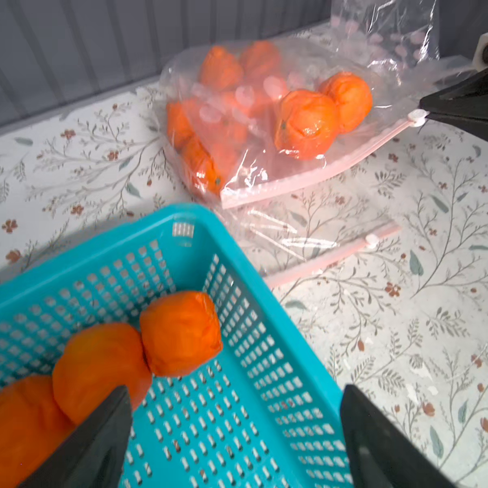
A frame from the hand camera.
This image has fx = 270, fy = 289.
wrist-cam end effector alignment to the teal basket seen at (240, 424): Right by 0.6 centimetres, down by 16.4 centimetres.
the orange seen at (100, 363) lateral offset from the fingertips: Left by 9.7 centimetres.
the teal basket distance along gripper axis: 9.2 centimetres.
